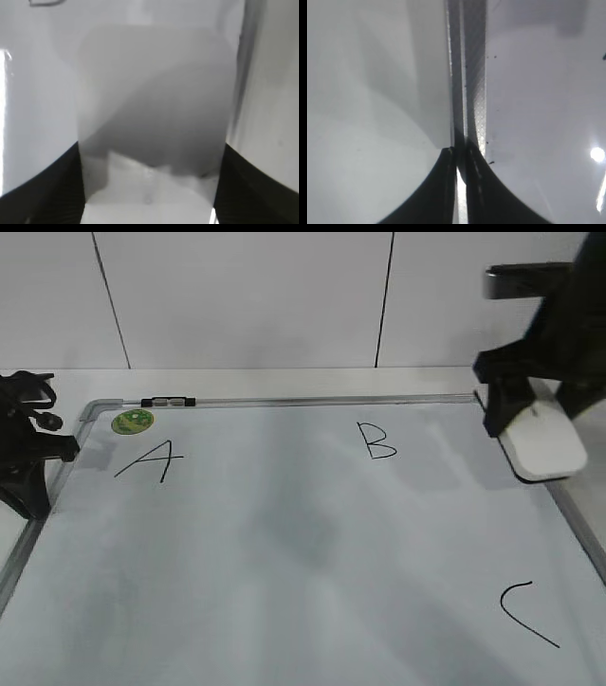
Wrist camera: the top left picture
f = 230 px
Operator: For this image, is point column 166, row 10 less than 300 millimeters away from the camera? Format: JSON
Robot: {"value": true}
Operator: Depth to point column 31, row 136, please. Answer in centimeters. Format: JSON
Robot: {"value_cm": 24.5}
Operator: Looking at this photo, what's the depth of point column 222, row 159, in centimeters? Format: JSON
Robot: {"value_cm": 10.4}
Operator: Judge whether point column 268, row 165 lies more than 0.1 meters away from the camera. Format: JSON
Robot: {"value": true}
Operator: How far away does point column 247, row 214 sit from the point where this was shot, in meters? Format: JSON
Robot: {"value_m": 0.078}
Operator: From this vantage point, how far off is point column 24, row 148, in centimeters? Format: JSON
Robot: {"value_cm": 24.8}
